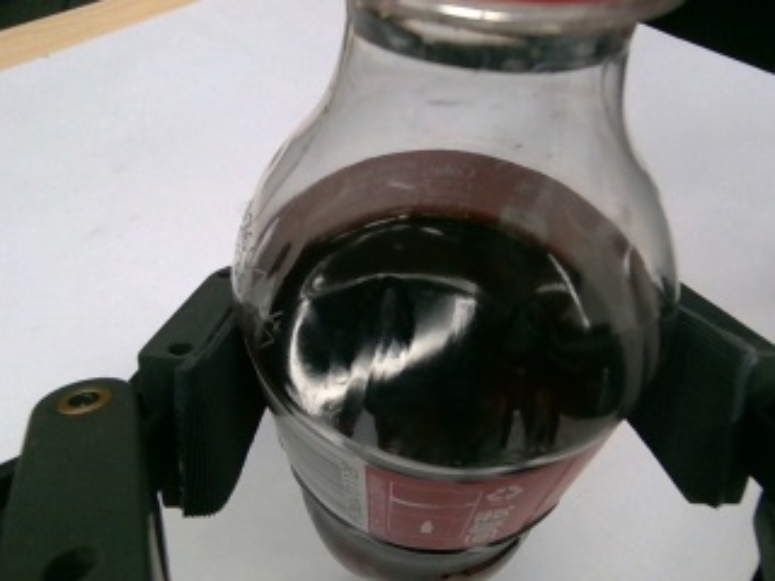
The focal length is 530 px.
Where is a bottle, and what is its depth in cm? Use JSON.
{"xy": [454, 284], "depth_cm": 6.9}
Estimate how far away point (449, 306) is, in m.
0.069
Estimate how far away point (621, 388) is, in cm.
7.5
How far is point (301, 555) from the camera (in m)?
0.183
